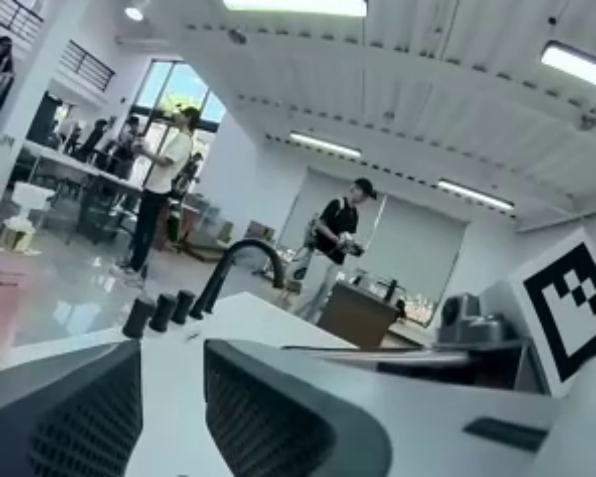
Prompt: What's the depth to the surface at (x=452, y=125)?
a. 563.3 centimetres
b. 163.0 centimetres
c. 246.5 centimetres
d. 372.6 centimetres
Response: d

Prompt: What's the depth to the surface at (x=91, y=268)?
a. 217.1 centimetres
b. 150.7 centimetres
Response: a

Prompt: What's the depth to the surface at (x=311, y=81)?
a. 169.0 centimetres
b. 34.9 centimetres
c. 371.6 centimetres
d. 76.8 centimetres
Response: c

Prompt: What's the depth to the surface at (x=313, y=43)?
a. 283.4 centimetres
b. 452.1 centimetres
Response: a

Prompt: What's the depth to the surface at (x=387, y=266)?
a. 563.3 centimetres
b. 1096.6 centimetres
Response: a

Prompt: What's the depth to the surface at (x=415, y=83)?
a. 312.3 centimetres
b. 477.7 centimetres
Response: a

